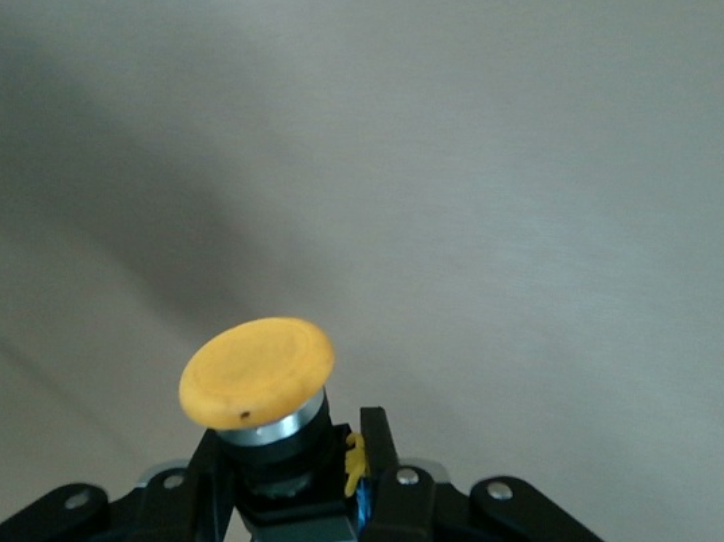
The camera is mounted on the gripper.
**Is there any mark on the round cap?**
Yes, there is a small dark spot near its lower edge.

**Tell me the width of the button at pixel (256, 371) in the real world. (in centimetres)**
Looks like 3.9 centimeters.

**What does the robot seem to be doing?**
Holding a push button

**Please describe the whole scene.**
A black gripper reaches in from the bottom of the view, with a round yellow-topped part with a silver collar between its fingers. Behind it is a plain greyish surface with a soft, dark shadow on the left.

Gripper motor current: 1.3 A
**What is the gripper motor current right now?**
1.3 A

